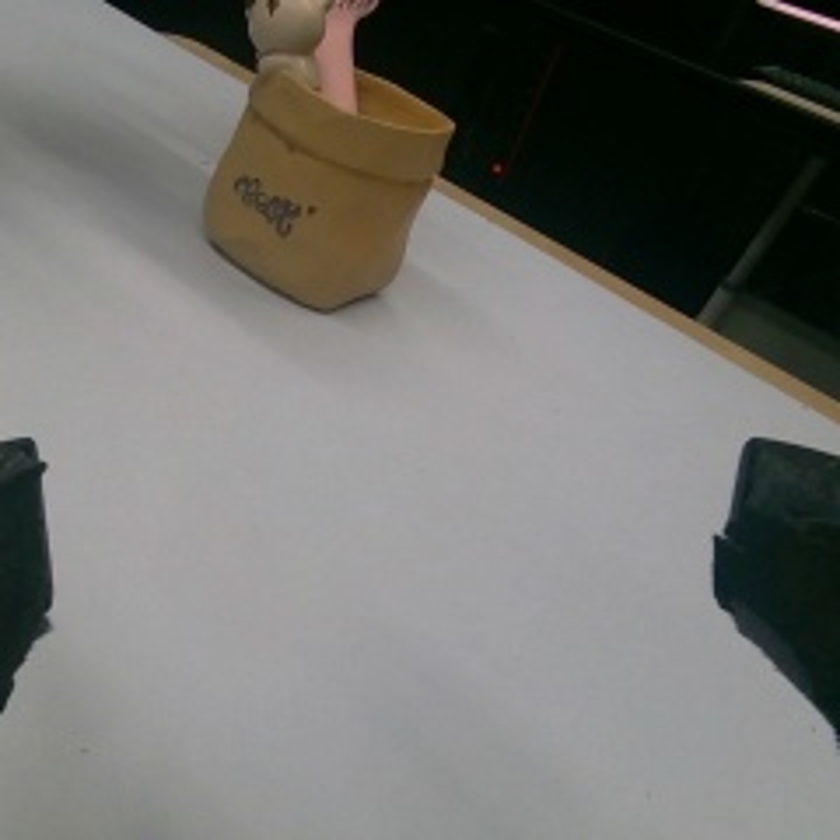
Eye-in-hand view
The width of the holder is three inches.
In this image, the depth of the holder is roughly eleven inches.
